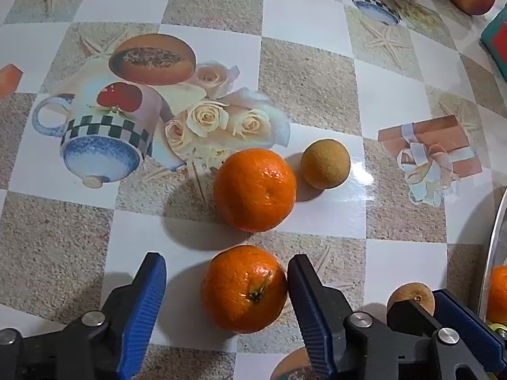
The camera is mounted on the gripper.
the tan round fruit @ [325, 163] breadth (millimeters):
26
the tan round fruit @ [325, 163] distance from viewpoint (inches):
6
